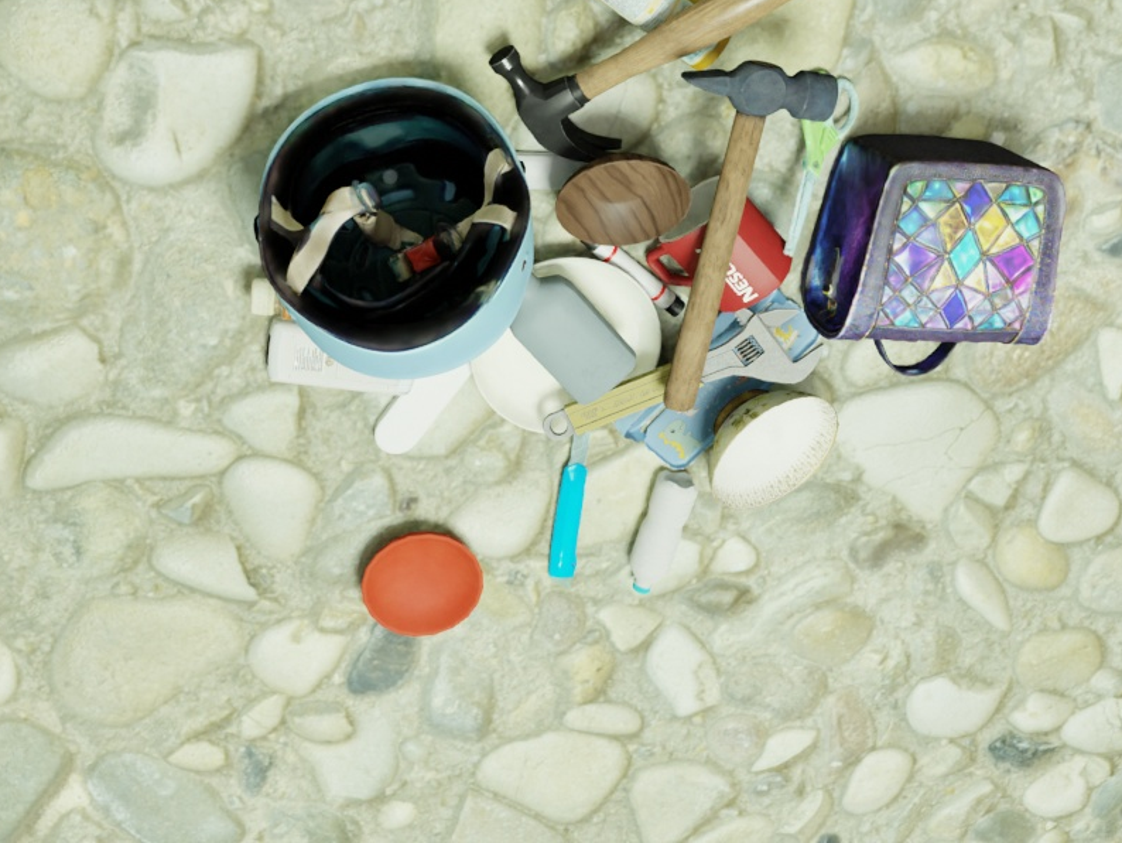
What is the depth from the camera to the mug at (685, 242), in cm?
120.0
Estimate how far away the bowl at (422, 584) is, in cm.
131.2
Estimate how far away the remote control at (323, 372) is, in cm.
120.0
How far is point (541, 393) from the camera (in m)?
1.215
